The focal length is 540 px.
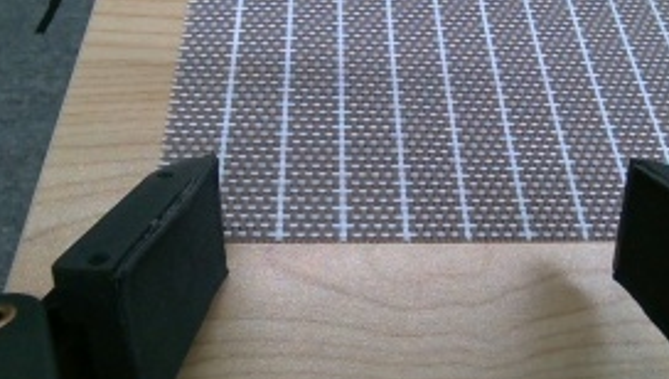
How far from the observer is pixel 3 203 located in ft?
2.628

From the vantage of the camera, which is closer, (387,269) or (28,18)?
(387,269)

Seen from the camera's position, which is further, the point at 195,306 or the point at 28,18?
the point at 28,18

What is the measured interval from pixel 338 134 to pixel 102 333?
68 millimetres

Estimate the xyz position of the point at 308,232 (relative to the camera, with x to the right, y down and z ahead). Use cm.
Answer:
(-0.5, 0.8, 10.8)

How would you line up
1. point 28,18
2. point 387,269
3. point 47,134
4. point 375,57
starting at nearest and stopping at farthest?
point 387,269
point 375,57
point 47,134
point 28,18

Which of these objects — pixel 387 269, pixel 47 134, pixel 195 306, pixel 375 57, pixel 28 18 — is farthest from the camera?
pixel 28 18

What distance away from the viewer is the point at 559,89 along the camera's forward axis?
12.7 centimetres

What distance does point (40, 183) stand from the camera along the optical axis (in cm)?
11.1

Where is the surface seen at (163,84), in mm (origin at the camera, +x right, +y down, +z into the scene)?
(-38, -24, 123)

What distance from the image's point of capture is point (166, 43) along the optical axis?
128mm

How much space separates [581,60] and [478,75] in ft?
0.095

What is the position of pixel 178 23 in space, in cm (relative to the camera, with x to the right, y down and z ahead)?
(-3.8, -4.1, 13.1)

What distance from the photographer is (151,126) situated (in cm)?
11.8

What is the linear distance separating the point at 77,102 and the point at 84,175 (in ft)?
0.063

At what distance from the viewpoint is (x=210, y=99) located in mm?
122

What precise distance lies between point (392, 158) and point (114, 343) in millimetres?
69

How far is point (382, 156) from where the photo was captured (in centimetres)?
11.7

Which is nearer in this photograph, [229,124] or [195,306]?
[195,306]

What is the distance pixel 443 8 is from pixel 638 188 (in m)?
0.076

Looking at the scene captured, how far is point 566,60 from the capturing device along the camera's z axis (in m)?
0.131

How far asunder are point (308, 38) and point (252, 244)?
5.5 cm

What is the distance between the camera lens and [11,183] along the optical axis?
814mm
